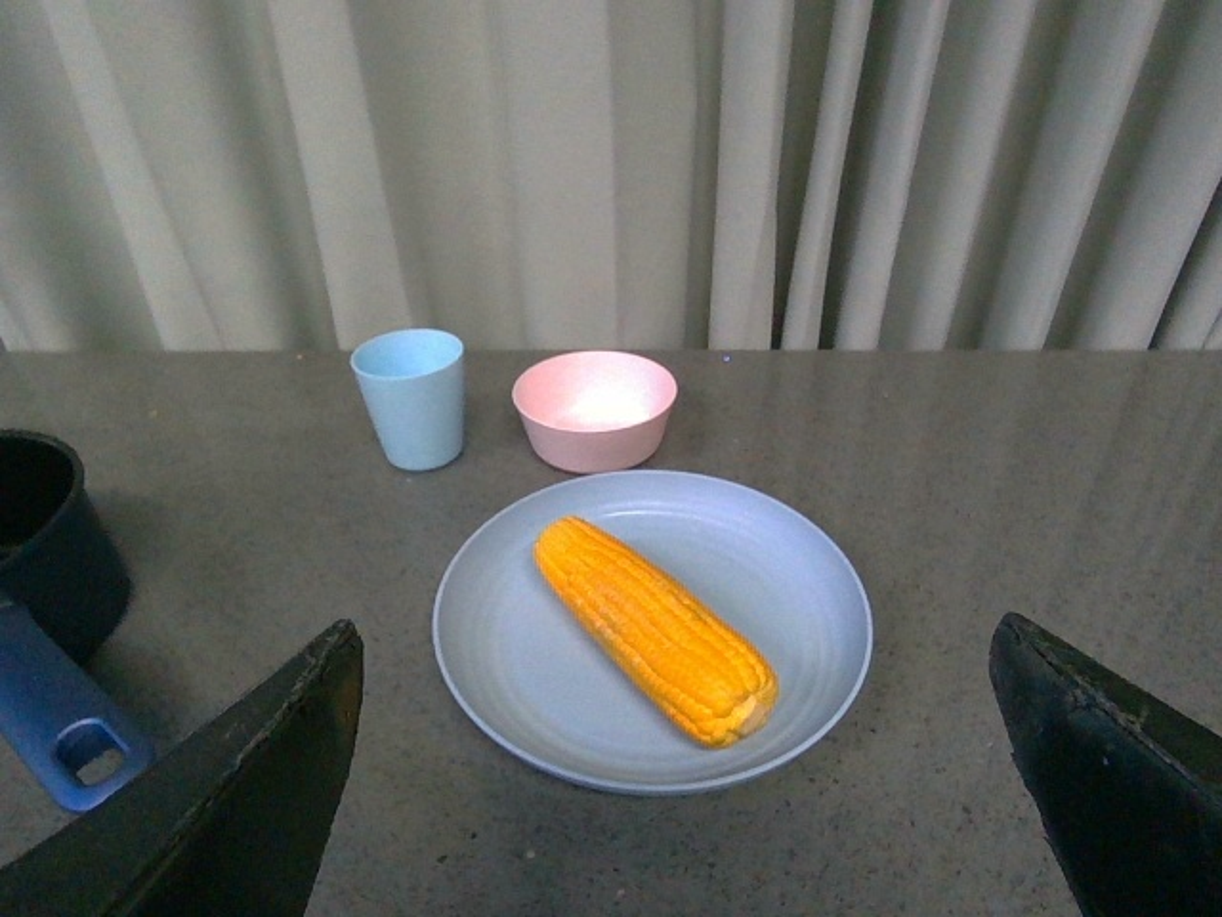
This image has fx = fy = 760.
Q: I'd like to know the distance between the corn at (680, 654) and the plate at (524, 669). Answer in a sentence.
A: In the real scene, the corn at (680, 654) and the plate at (524, 669) are separated by 0.088 m, point to point.
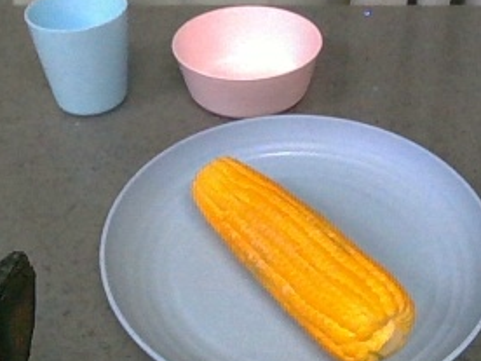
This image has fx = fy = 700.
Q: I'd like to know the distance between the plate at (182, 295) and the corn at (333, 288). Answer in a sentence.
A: In the real scene, the plate at (182, 295) and the corn at (333, 288) are separated by 0.093 m, point to point.
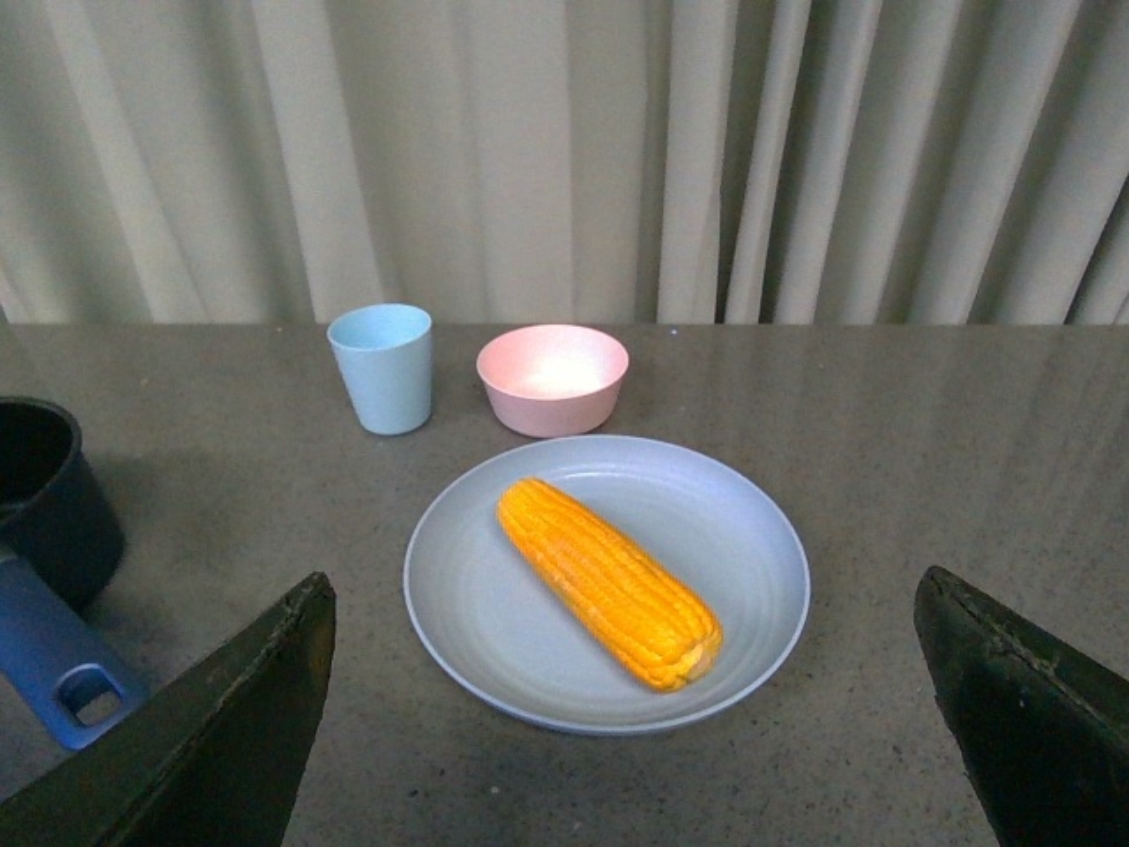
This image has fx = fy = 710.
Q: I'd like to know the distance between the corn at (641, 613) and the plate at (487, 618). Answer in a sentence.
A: In the real scene, the corn at (641, 613) and the plate at (487, 618) are separated by 0.093 m, point to point.
